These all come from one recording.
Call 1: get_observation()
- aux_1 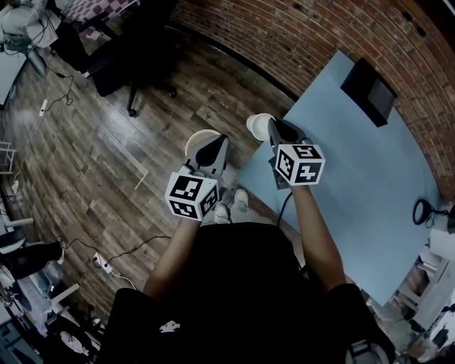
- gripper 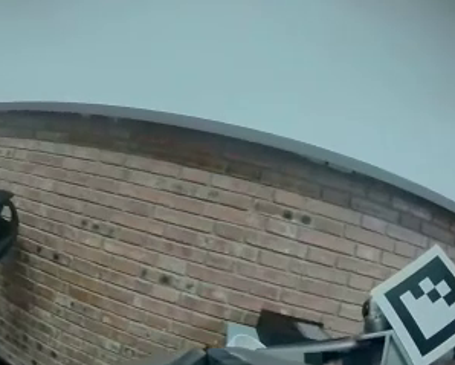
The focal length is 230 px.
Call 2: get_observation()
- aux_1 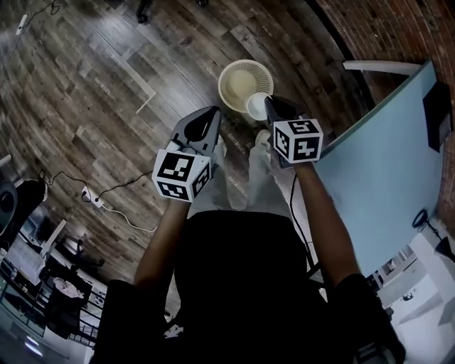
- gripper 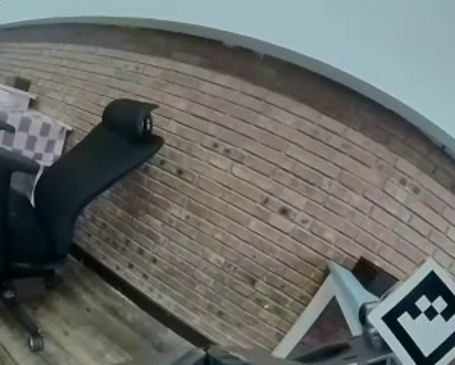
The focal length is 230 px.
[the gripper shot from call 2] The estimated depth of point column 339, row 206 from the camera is 92.9 cm.
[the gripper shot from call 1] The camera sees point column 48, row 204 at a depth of 86.0 cm.
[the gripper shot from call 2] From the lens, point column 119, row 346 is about 78.7 cm away.
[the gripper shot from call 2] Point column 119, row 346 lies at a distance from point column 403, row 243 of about 132.8 cm.
